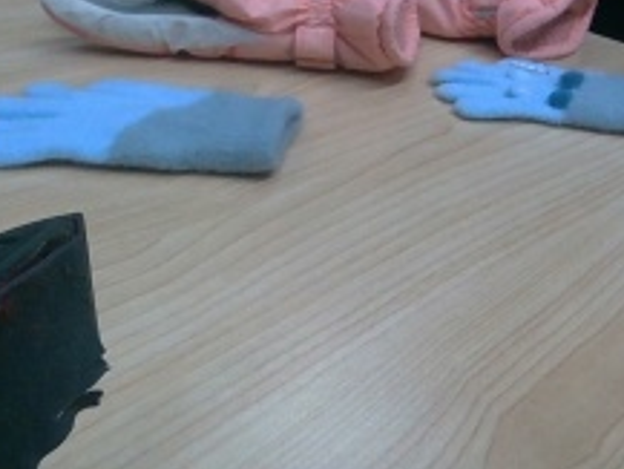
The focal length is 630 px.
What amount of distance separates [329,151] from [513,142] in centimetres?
9.1

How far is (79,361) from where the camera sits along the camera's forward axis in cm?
8.3

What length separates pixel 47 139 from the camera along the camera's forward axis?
25.8cm

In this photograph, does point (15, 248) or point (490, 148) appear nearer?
point (15, 248)

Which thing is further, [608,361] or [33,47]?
[33,47]

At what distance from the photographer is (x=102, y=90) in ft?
1.00

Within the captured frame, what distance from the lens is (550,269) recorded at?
215 millimetres

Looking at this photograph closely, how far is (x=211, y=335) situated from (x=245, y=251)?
40mm

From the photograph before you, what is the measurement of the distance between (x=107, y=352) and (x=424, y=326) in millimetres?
91

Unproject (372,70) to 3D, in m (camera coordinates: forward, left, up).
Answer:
(0.343, -0.034, 0.091)

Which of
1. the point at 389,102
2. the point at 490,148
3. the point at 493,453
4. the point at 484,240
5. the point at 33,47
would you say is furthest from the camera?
the point at 33,47

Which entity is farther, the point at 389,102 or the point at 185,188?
the point at 389,102

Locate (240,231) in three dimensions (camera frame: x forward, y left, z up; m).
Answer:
(0.223, 0.025, 0.001)

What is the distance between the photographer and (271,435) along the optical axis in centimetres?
15.5

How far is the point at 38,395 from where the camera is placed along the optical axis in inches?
2.96

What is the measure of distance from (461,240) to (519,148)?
8.8 centimetres

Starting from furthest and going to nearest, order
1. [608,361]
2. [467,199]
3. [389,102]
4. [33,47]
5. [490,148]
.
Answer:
1. [33,47]
2. [389,102]
3. [490,148]
4. [467,199]
5. [608,361]

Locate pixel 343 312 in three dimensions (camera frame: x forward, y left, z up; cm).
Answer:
(19.2, -1.0, -2.4)

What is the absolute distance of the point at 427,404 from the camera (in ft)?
0.54

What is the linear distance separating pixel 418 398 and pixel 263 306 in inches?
2.16

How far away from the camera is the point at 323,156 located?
271 mm

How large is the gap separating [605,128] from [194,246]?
0.715 ft

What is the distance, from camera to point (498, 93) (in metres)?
0.32
